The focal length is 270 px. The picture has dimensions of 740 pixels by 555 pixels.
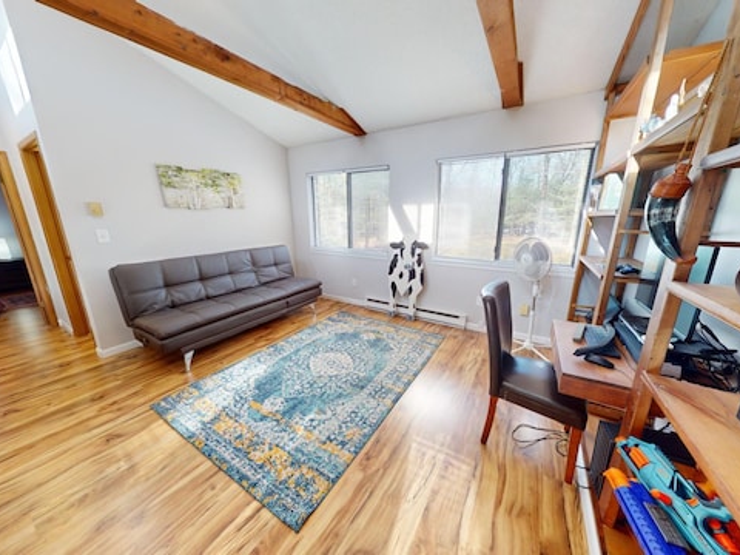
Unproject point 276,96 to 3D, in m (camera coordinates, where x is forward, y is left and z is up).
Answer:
(2.58, 0.85, 1.68)

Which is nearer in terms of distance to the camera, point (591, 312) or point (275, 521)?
point (275, 521)

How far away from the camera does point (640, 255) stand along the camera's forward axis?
195 cm

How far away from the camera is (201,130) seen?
3181 mm

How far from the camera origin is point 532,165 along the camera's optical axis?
2665 millimetres

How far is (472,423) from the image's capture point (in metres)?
1.81

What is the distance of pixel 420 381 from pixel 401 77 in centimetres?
264

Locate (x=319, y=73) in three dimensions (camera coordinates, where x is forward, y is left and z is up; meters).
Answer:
(2.61, 0.46, 1.93)

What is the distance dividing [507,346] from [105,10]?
3121 millimetres

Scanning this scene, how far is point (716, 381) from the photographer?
101cm

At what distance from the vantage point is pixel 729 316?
0.56m

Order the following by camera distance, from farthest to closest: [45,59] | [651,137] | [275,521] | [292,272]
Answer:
[292,272]
[45,59]
[275,521]
[651,137]

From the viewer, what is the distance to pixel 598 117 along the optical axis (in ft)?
7.40

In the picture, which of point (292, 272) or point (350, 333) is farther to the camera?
point (292, 272)

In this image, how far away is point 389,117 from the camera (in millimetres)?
3031

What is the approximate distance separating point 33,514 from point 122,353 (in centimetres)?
170

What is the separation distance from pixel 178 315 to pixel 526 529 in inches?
116

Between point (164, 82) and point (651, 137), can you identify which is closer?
point (651, 137)

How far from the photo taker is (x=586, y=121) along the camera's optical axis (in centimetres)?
231

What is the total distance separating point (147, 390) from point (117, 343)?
98 centimetres

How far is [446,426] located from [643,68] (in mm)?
2379

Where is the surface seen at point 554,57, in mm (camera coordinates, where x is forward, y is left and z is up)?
(1980, -1373, 1619)

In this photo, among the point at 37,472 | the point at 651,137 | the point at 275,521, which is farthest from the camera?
the point at 37,472
